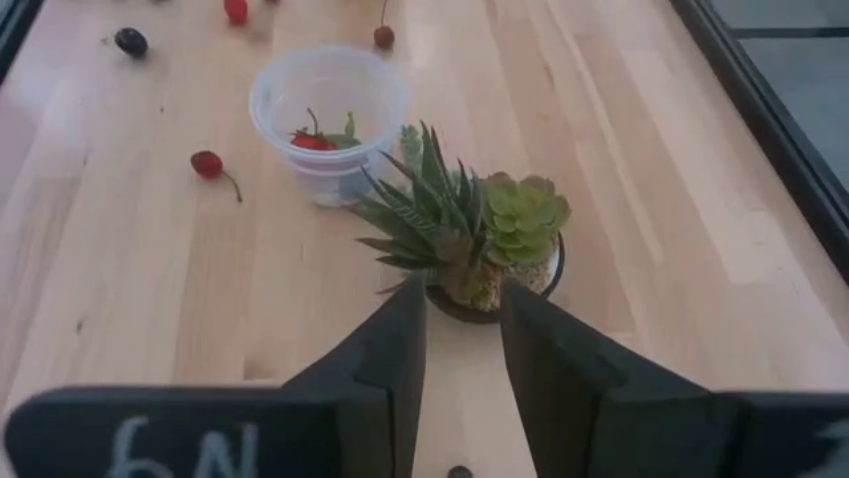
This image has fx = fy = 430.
[request] Say how the jaws should travel, in their own frame, to arrive at the small round translucent plastic tub near <334, 79>.
[reply] left by 8.2 centimeters, up by 5.6 centimeters, forward by 26.9 centimeters
[request] whats the distance to the small potted plant near <470, 226> from the gripper fingers
[reply] 13.7 centimeters
